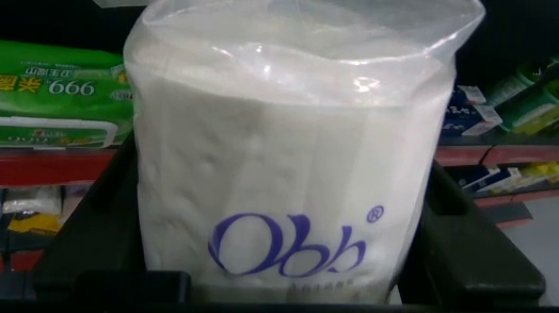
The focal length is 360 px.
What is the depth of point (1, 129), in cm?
29.4
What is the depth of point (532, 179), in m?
1.219
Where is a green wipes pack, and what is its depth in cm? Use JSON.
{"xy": [1, 94], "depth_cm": 27.6}
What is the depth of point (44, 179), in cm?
37.7
